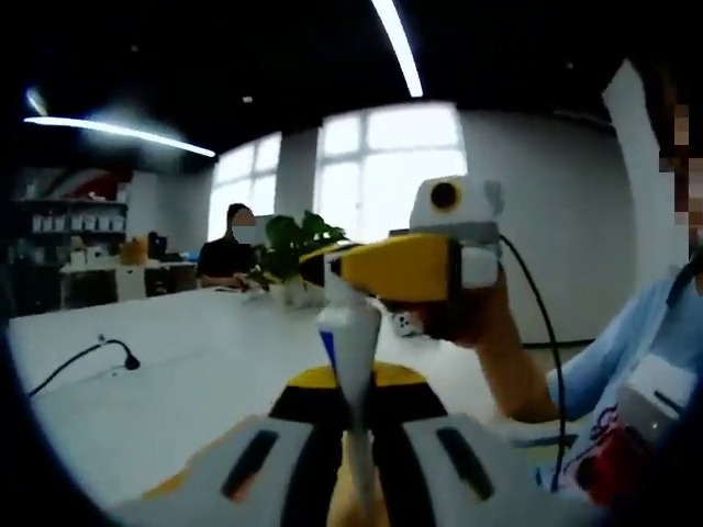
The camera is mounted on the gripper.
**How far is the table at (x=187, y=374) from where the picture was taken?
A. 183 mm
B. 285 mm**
B.

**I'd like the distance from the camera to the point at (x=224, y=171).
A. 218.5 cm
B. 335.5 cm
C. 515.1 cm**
B.

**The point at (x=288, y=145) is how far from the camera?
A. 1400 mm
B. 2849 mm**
B.

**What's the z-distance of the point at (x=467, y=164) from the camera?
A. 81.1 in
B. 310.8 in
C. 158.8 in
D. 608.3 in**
A.

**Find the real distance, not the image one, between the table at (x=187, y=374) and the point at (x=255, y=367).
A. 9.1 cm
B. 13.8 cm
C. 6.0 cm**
B.

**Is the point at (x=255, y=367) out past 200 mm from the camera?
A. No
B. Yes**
B.

